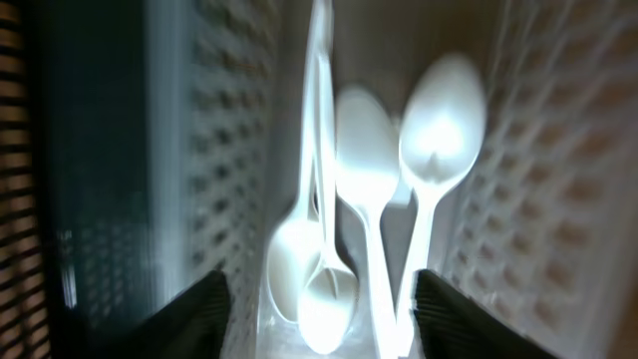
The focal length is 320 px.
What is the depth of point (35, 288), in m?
0.183
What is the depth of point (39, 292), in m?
0.186
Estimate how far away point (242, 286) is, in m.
0.171
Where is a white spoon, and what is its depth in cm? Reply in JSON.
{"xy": [446, 113], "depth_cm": 15.8}
